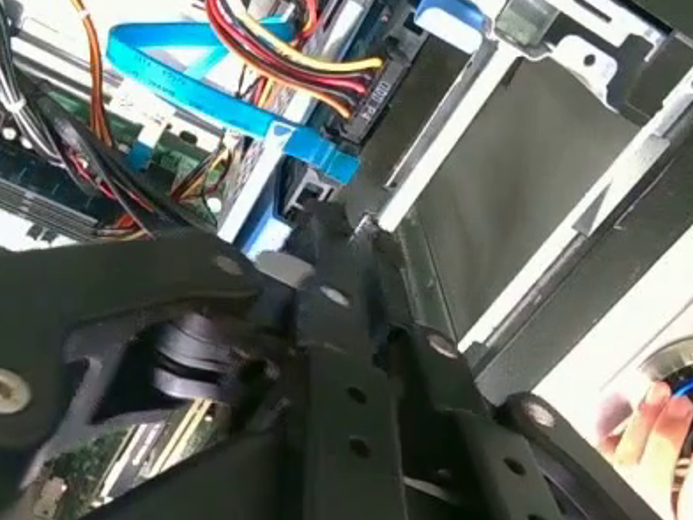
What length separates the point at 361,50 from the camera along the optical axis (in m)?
0.189

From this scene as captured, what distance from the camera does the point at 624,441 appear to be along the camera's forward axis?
0.435 metres

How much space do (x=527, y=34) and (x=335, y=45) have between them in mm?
50

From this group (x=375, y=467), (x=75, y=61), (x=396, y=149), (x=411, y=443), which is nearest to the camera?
(x=375, y=467)

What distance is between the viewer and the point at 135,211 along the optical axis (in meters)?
0.277

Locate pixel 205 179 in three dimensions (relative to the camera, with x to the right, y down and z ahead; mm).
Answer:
(-59, -34, 294)

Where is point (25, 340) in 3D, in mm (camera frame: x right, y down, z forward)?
(-35, 9, 74)

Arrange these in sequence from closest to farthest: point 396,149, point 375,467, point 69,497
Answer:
point 375,467 → point 396,149 → point 69,497

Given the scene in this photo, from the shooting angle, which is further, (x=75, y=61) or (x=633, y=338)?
(x=633, y=338)

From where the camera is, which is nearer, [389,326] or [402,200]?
[389,326]

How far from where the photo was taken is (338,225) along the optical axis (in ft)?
0.490

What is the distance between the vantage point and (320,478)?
0.073 metres

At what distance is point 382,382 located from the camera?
0.313 ft

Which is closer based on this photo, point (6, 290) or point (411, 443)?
point (6, 290)

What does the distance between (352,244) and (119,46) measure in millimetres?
99

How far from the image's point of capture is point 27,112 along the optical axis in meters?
0.259

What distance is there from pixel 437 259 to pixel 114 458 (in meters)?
0.199

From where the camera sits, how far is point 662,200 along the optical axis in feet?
0.615

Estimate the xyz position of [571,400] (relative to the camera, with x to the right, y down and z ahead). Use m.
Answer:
(0.147, 0.092, 0.464)

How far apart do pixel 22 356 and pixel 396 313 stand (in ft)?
0.246

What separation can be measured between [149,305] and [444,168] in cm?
28.0

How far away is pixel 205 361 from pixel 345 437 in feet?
0.111

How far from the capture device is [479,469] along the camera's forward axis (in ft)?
0.295
